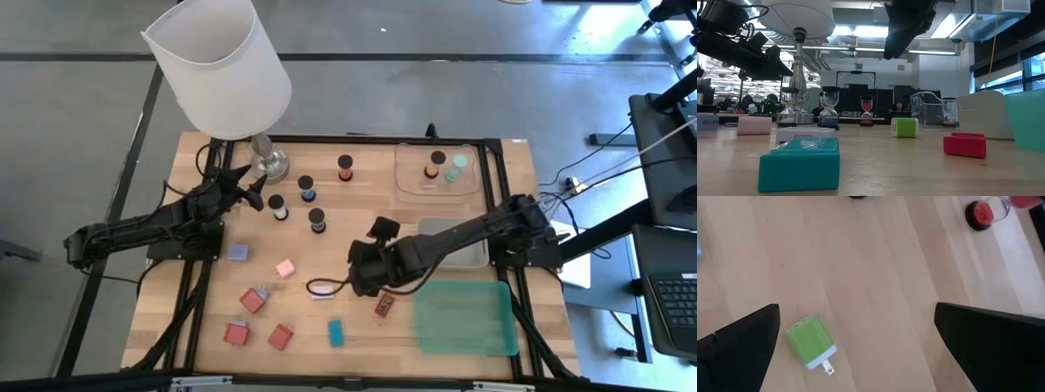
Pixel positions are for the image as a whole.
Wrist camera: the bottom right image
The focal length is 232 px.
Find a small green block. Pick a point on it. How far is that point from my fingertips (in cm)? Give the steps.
Where the fingertips would meet: pixel (861, 314), depth ≈ 10.9 cm
Small green block: pixel (809, 341), depth ≈ 20.1 cm
Ahead = object depth − fingertip depth = 20.1 − 10.9 = 9.2 cm
Right of the fingertips ≈ -3.6 cm
Down from the fingertips ≈ 3.9 cm
Straight-line distance = √(ahead² + right² + down²) = √(9.2² + (-3.6)² + 3.9²) = 10.6 cm
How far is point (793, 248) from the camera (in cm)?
24.1
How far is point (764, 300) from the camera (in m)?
0.223
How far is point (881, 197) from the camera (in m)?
0.288
